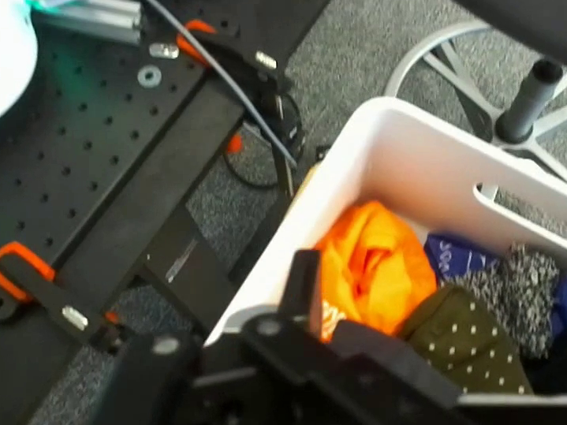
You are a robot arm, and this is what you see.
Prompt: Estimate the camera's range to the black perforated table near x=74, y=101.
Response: Approximately 19.6 inches.

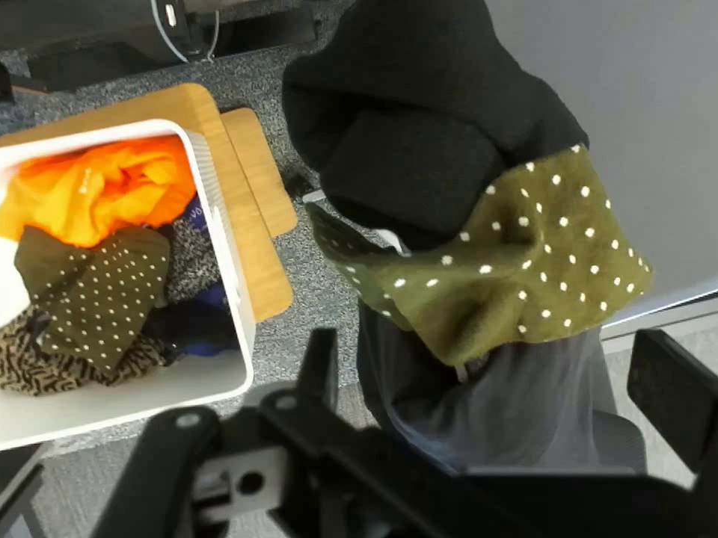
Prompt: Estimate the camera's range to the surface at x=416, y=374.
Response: Approximately 11.0 inches.

